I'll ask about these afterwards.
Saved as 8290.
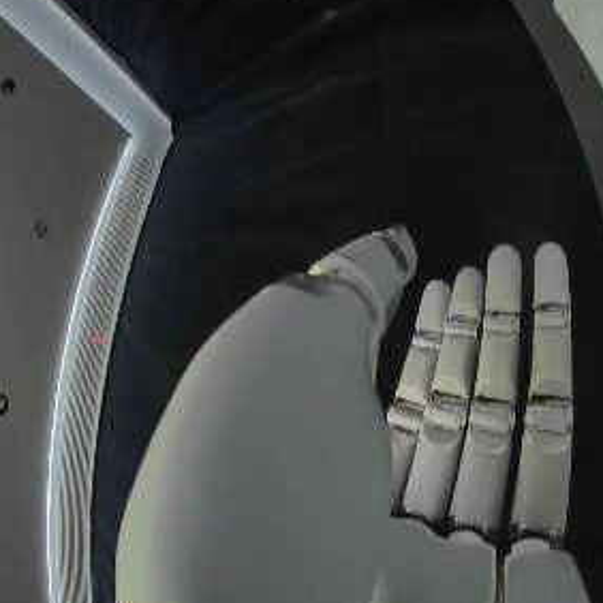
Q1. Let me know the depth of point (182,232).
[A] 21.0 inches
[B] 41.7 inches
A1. B

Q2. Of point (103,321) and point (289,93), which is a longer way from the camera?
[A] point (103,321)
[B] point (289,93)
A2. A

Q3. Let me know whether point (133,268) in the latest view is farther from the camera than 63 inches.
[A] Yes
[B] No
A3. B

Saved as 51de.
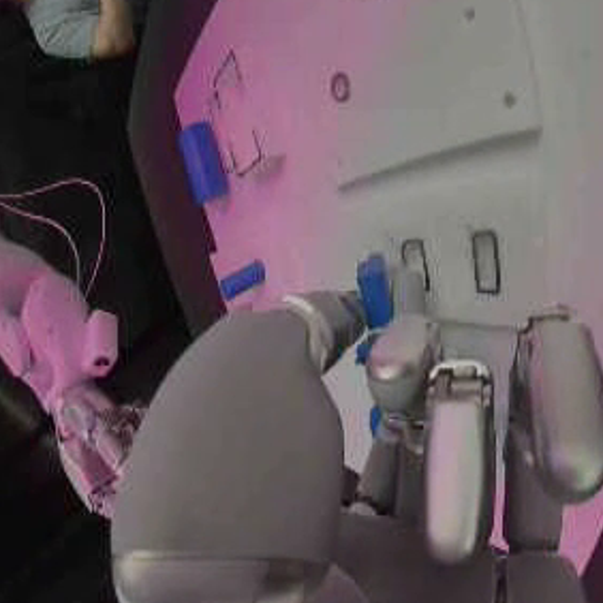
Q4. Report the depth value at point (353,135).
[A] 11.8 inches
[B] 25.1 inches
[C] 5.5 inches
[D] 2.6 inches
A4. C

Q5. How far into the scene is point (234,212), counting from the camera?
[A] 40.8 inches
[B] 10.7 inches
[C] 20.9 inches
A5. B

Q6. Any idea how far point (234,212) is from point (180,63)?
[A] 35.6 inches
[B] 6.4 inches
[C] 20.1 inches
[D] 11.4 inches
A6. B

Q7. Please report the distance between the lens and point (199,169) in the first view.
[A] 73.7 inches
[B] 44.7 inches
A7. B

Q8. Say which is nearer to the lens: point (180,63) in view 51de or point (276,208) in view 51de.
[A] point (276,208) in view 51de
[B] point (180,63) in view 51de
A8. A

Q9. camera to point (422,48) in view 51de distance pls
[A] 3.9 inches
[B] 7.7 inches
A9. A

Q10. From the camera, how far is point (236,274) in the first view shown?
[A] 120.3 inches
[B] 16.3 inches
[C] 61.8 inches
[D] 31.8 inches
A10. D

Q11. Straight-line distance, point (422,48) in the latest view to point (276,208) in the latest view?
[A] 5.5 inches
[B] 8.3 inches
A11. A

